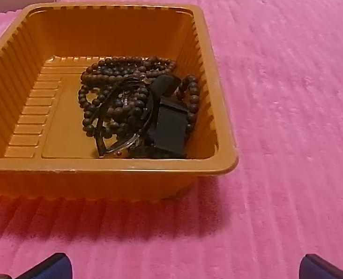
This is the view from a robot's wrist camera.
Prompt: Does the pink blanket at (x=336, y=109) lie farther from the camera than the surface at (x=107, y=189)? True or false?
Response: True.

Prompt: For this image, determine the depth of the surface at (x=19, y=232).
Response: 22.3cm.

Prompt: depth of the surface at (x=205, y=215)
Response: 24.0cm.

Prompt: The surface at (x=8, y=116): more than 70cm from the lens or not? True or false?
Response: False.

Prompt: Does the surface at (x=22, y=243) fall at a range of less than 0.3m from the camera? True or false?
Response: True.

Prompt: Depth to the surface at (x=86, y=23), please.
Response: 37.8cm.

